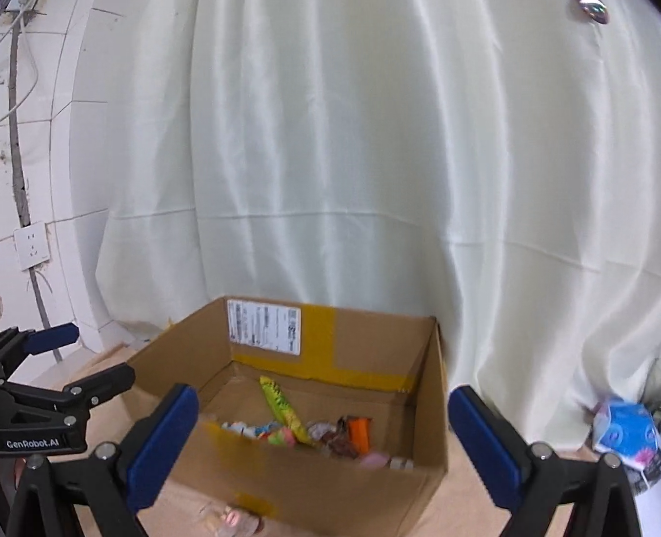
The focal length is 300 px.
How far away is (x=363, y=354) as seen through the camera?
0.426 metres

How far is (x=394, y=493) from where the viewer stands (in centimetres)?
17.6

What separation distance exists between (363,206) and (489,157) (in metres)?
0.182

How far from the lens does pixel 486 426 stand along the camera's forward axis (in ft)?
0.248

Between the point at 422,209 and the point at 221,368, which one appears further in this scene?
the point at 221,368

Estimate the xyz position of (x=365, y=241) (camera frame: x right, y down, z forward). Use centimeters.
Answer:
(4.8, -3.8, 41.4)

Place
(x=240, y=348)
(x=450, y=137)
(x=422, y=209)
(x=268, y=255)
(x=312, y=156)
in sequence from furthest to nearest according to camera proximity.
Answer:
1. (x=240, y=348)
2. (x=268, y=255)
3. (x=312, y=156)
4. (x=422, y=209)
5. (x=450, y=137)

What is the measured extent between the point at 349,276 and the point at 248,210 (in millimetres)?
172

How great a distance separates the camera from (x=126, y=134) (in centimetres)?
34.4

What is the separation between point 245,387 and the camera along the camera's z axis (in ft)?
1.564

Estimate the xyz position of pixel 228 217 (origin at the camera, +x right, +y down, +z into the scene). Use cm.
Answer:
(-14.6, -7.6, 41.1)

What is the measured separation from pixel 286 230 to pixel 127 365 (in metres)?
0.298

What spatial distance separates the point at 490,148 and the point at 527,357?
0.268m

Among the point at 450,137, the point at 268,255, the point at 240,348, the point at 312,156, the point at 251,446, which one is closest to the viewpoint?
the point at 251,446

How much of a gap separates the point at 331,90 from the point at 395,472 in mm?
435

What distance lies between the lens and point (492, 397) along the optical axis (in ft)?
1.239

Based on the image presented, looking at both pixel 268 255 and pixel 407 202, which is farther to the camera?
pixel 268 255

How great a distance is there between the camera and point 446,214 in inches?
11.53

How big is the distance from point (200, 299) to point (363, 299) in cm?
28.0

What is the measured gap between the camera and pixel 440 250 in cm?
30.6

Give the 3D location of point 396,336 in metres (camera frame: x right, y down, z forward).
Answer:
(0.094, 0.095, 0.407)

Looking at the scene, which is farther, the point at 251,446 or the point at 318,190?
the point at 318,190

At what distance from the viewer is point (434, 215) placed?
11.93 inches
